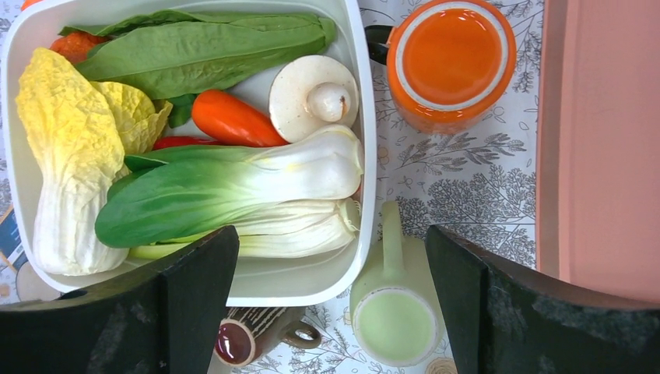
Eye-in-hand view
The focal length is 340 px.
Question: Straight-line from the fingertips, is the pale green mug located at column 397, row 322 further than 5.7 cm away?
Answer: yes

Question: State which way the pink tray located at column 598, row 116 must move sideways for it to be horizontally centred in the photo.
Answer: left

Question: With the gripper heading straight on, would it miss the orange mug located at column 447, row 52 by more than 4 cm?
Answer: yes

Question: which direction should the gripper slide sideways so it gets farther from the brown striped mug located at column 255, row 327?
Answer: right

